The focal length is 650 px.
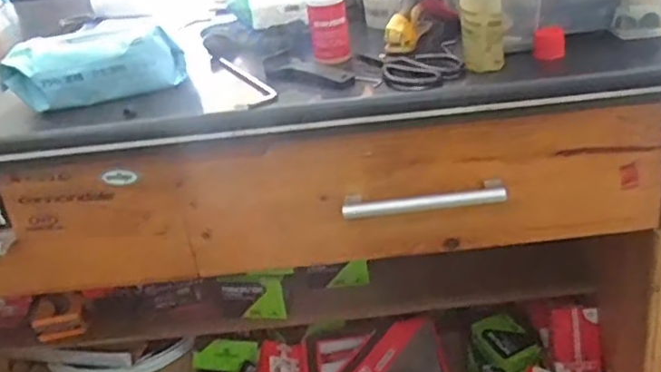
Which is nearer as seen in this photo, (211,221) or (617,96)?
(617,96)

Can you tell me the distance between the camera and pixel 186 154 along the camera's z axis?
73.1cm

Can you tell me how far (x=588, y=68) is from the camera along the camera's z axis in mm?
759

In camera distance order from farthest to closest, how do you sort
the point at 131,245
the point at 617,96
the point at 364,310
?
1. the point at 364,310
2. the point at 131,245
3. the point at 617,96

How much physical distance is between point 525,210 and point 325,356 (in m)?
0.60

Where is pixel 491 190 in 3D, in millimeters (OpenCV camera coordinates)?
(180, 6, 707)

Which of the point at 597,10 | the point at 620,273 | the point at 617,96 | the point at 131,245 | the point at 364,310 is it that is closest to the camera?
the point at 617,96

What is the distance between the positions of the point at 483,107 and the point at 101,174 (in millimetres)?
432

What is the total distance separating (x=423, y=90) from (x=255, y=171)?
0.21m

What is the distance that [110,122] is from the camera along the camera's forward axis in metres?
0.72

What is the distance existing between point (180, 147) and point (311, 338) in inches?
24.42

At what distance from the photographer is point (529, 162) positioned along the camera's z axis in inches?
28.40

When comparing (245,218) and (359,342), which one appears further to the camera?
(359,342)

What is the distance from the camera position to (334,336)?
121.0 centimetres

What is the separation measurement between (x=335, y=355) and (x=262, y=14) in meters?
0.66

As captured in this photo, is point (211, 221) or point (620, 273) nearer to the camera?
point (211, 221)

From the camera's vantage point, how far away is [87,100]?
751mm

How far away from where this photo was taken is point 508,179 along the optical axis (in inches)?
29.13

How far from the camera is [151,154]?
0.74 meters

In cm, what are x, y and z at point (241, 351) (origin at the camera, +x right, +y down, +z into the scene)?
(-16.7, 31.8, 129.4)

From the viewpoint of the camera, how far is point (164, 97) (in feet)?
2.55

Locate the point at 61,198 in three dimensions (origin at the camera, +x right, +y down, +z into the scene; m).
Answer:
(-0.305, 0.013, 0.781)

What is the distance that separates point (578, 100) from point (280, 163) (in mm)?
331
